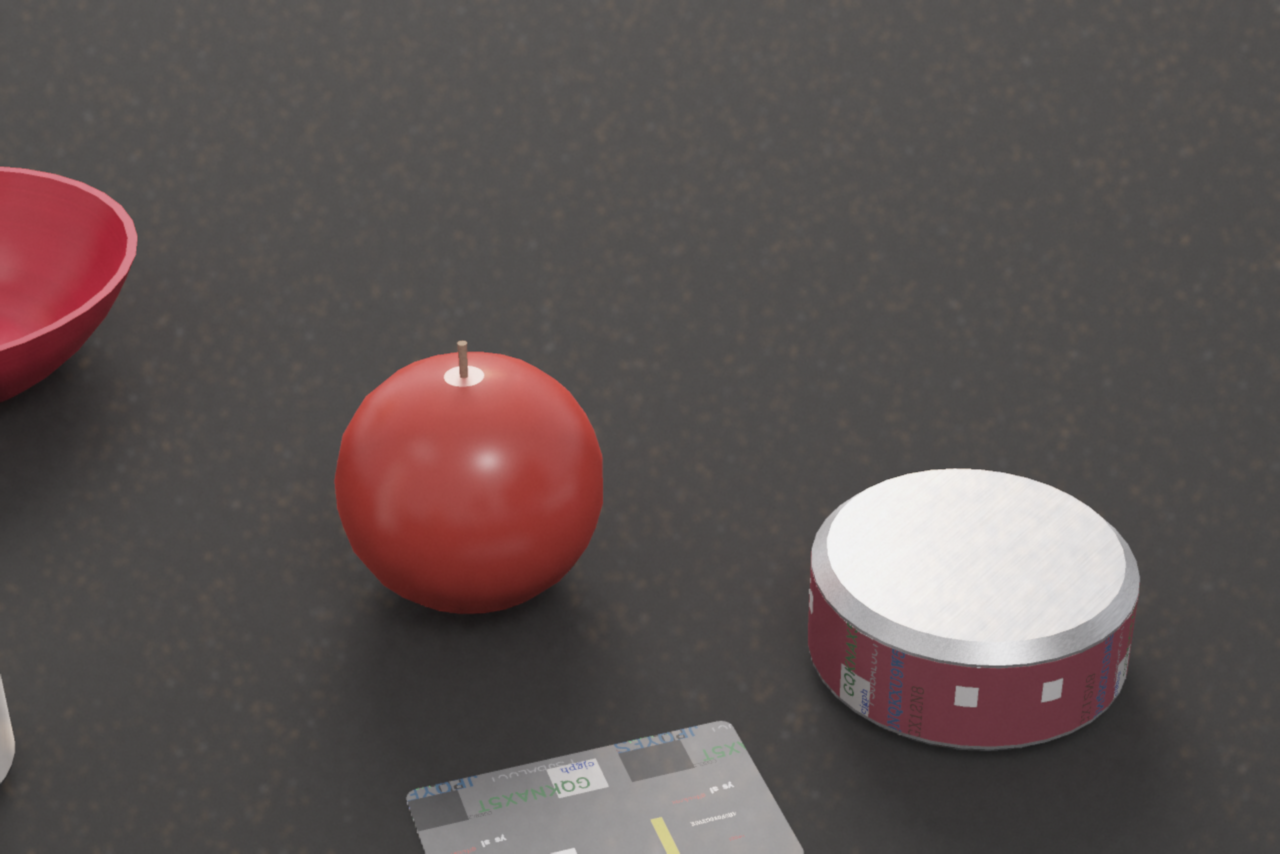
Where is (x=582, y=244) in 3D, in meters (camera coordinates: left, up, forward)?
(0.021, 0.066, 0.783)

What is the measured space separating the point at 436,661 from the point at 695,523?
0.314 feet

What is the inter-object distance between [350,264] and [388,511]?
8.99 inches

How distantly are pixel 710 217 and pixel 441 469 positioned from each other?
0.272m

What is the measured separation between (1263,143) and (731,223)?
0.224 m

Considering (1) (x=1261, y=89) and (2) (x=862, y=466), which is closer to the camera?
(2) (x=862, y=466)

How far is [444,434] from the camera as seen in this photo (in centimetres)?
55.8

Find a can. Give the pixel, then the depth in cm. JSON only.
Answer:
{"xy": [971, 609], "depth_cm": 53.9}

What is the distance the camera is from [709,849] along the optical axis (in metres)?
0.516

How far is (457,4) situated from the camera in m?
0.984

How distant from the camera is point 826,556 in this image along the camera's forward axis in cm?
55.9

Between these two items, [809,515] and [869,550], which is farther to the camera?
[809,515]

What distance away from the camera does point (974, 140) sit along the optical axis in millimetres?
856

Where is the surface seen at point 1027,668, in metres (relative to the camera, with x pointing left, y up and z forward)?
(-0.095, -0.059, 0.528)

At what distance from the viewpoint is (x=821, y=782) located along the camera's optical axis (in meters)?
0.537

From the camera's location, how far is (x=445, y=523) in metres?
0.556

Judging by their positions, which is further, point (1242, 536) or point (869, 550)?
point (1242, 536)

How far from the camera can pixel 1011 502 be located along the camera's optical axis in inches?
22.79
